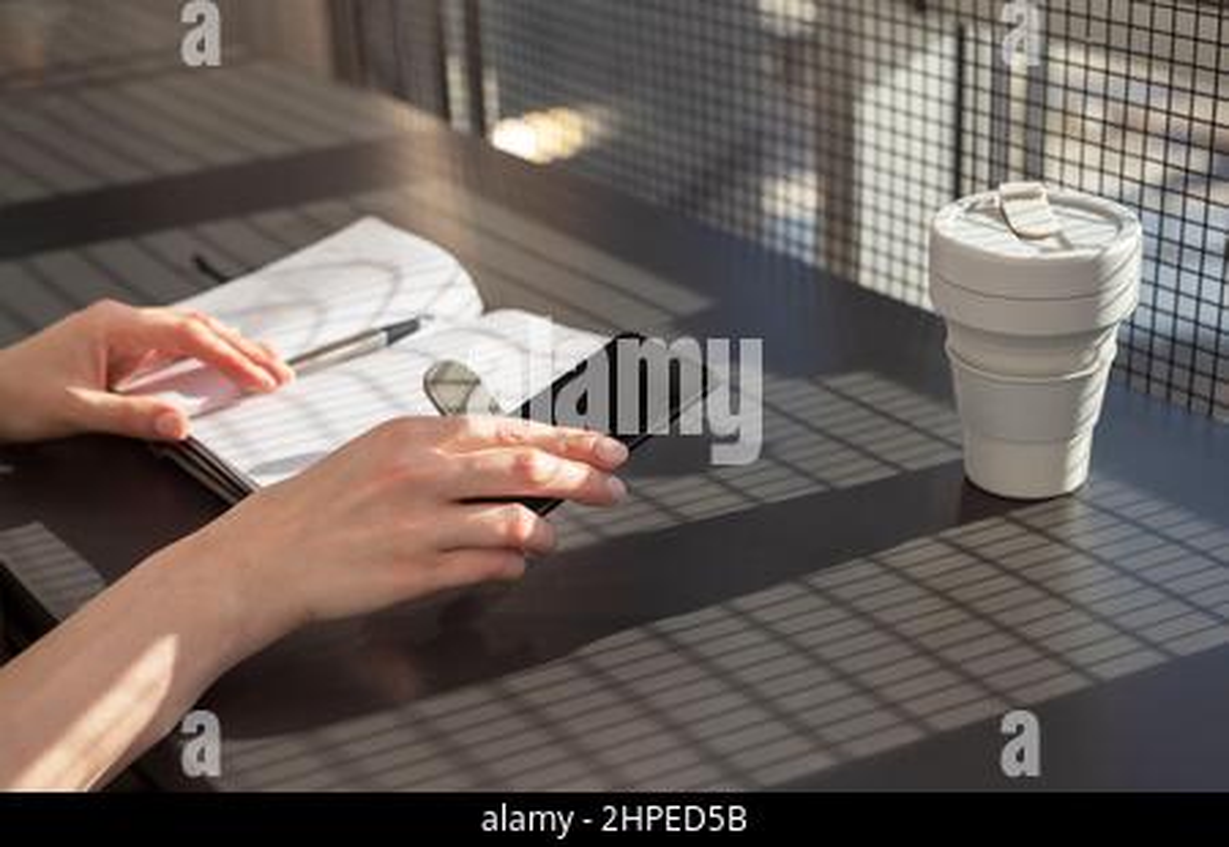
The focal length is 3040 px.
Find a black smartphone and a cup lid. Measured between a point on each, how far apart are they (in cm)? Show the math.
Black smartphone: pixel (591, 394), depth ≈ 140.9 cm
Cup lid: pixel (1036, 244), depth ≈ 131.3 cm
Difference across the image ≈ 20.3 cm
Depth difference = 140.9 - 131.3 = 9.6 cm
Total distance = √(difference across the image² + depth difference²) = √(20.3² + 9.6²) = 22.5 cm
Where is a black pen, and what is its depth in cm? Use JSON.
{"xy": [356, 345], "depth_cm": 151.0}
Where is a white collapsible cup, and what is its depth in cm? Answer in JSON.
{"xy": [1033, 326], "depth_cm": 130.0}
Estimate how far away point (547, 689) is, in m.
1.246
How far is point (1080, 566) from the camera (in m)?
1.299
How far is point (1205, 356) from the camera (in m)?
1.523
